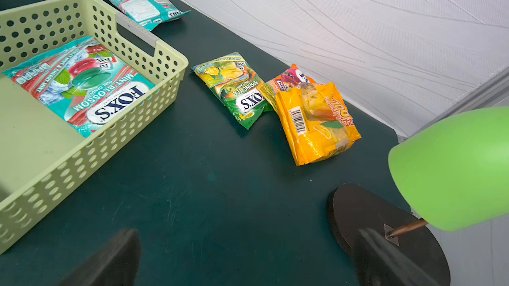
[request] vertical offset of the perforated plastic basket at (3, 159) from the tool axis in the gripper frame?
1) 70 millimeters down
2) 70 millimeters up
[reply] 1
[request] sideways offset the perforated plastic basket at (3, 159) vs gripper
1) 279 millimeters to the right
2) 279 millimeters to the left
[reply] 2
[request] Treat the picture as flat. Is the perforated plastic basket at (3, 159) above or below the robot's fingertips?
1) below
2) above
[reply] 2
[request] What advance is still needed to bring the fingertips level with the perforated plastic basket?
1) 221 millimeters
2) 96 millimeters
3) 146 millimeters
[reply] 3
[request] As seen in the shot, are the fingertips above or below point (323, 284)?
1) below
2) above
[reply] 2
